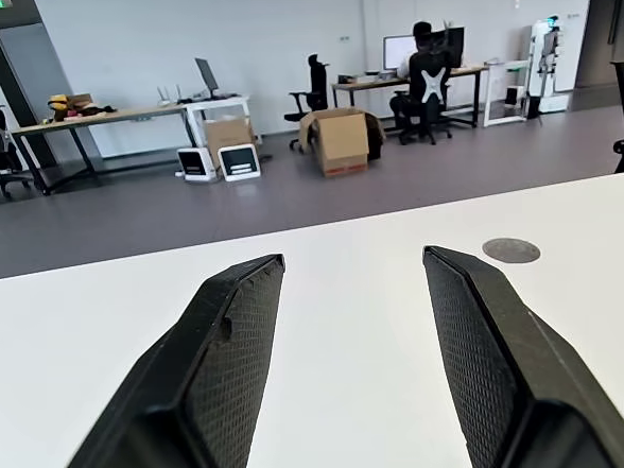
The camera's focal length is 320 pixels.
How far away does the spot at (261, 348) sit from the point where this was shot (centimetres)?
8.2cm

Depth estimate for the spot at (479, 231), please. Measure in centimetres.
39.2cm

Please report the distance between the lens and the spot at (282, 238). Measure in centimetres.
44.5cm

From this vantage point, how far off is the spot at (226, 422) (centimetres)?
6.1cm

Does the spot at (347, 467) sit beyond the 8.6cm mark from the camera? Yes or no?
yes

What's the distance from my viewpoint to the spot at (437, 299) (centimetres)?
8.6cm

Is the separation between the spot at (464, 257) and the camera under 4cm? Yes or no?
no

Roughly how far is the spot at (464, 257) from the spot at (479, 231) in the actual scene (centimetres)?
35.7cm

